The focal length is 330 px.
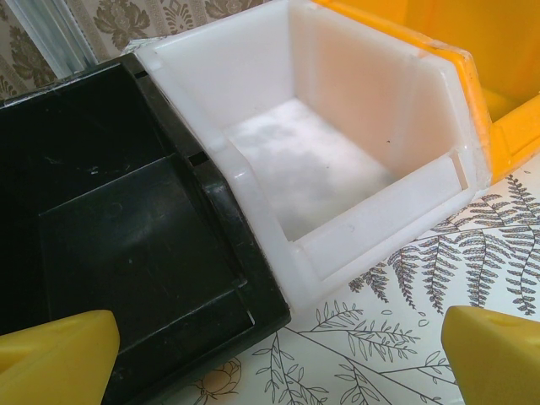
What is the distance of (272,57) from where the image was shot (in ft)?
0.812

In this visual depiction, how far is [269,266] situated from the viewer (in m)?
0.129

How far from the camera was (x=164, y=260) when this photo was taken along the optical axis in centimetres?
19.7

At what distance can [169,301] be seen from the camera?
179 millimetres

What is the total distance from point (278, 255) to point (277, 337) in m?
0.055

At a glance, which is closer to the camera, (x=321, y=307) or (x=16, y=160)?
(x=321, y=307)

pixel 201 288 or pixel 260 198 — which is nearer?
pixel 260 198

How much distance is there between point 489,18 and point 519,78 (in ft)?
0.160

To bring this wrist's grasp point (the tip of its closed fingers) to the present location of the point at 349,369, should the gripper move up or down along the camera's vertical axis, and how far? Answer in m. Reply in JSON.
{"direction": "down", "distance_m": 0.041}

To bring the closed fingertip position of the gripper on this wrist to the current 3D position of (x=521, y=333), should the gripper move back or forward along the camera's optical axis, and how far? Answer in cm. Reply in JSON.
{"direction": "back", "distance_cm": 2.2}

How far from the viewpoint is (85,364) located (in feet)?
0.262

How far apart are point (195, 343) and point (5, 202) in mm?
176

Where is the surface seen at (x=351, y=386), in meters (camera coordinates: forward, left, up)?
(0.142, -0.034, -0.080)

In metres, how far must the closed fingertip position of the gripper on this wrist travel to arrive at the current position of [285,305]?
0.039

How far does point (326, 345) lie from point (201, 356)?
60 millimetres

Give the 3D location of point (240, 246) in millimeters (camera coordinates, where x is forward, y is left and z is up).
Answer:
(124, 12, -16)

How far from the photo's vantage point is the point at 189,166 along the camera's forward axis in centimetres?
13.1

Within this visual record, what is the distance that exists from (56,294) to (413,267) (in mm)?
204

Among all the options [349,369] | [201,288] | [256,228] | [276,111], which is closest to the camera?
[256,228]

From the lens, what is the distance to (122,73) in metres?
0.202

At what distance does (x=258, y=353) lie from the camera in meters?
0.156

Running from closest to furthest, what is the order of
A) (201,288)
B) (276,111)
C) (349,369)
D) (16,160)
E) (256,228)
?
(256,228)
(349,369)
(201,288)
(16,160)
(276,111)

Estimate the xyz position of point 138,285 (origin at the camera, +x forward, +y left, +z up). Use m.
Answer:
(0.188, 0.077, -0.047)

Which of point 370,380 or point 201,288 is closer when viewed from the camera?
point 370,380

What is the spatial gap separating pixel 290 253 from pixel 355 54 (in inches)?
5.30

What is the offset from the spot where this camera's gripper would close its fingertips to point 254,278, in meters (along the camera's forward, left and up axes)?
(0.033, 0.009, 0.005)

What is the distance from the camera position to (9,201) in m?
0.214
